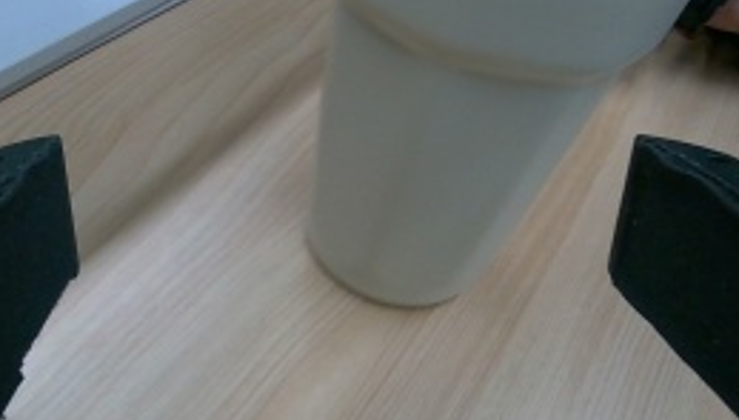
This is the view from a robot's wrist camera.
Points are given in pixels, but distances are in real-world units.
**Question:** What's the spatial distance between pixel (626, 338) and pixel (646, 290)?
**Answer:** 16.1 cm

**Question:** What's the z-distance of pixel (646, 290) from the camera?
**Answer:** 9.5 cm

**Question:** Is the gap between the camera and pixel (121, 195) smaller than 10 cm? Yes or no?
**Answer:** No

**Question:** Work out how far pixel (306, 52) is from the camera's viewpoint.
**Answer:** 31.9 cm

**Question:** Is the distance from the camera to pixel (626, 338) greater than the distance to pixel (232, 384)? Yes or no?
**Answer:** Yes

